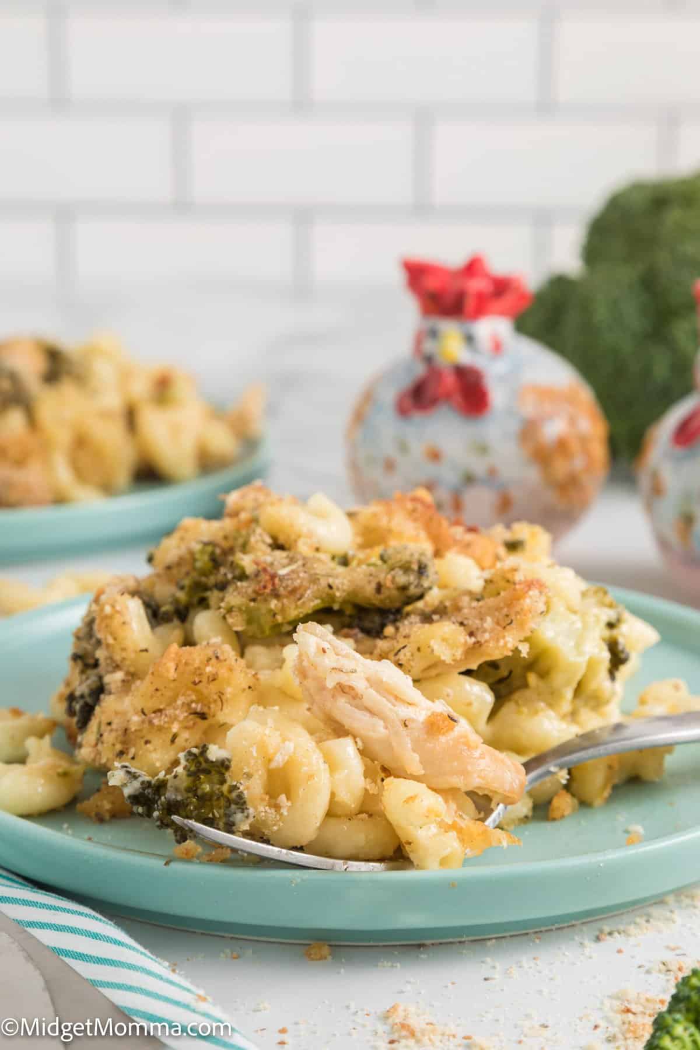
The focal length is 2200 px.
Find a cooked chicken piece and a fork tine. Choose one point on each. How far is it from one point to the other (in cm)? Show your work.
Cooked chicken piece: at (399, 720), depth ≈ 47.3 cm
Fork tine: at (287, 854), depth ≈ 46.5 cm
Difference across the image ≈ 3.6 cm
Depth difference = 47.3 − 46.5 = 0.8 cm
Straight-line distance = √(difference across the image² + depth difference²) = √(3.6² + 0.8²) = 3.7 cm
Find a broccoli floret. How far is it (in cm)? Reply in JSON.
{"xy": [187, 792], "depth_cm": 46.7}
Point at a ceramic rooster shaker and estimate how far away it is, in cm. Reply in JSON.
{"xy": [480, 410], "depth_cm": 69.7}
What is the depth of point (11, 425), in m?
0.772
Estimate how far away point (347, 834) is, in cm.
47.2
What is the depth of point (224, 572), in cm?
52.7
